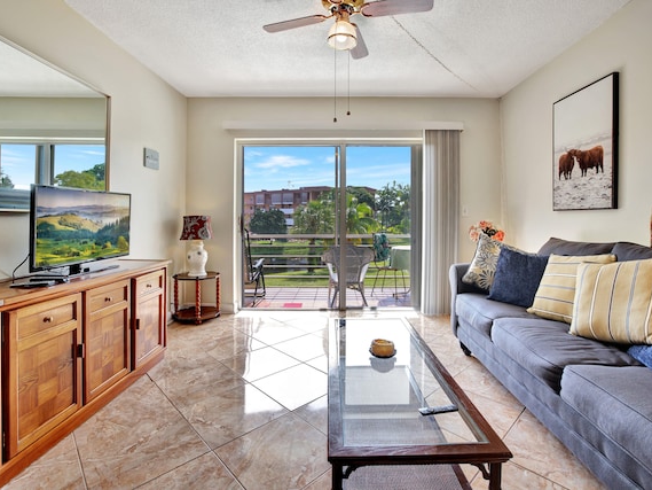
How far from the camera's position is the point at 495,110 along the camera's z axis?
400 centimetres

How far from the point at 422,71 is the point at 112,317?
10.6 feet

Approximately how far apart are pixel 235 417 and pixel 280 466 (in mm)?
509

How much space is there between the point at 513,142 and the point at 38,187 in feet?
13.2

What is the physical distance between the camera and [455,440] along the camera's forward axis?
1.17 metres

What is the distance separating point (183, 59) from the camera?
10.5 ft

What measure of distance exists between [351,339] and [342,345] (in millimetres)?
141

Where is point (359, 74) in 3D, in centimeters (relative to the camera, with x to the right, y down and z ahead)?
(33, -165, 344)

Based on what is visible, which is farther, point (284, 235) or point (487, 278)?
point (284, 235)

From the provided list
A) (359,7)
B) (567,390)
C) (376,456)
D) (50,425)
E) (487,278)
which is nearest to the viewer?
(376,456)

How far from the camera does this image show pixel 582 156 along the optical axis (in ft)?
8.93

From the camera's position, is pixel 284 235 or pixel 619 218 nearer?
pixel 619 218

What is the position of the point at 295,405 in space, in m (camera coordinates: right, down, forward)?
(-0.18, 0.93, 2.09)

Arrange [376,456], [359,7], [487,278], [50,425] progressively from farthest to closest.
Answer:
[487,278]
[359,7]
[50,425]
[376,456]

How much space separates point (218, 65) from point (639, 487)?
3836 millimetres

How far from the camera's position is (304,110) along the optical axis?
160 inches

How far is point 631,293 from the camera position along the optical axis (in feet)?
5.44

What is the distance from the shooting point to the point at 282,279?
446cm

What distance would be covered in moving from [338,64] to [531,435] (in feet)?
10.3

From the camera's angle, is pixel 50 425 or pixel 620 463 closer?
pixel 620 463

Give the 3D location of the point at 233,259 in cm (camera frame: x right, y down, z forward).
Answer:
(-106, 17, 419)

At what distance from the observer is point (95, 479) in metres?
1.54

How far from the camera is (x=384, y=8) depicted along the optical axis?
1.99 metres
